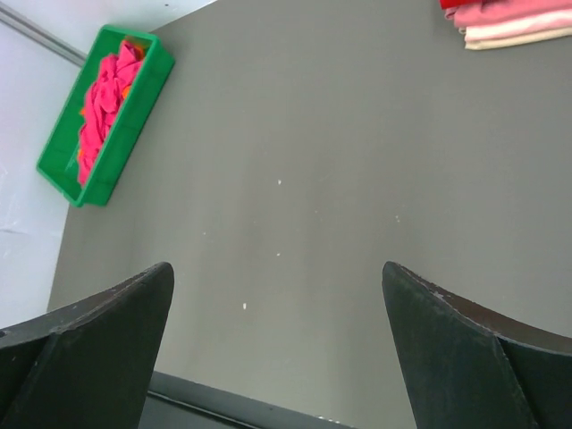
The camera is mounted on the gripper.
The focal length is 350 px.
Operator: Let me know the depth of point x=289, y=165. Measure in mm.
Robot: Around 510 mm
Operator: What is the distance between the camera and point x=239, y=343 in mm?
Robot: Around 492 mm
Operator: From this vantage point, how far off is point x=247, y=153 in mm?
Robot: Around 558 mm
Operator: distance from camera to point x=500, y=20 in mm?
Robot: Around 367 mm
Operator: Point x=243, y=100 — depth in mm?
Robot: Around 587 mm
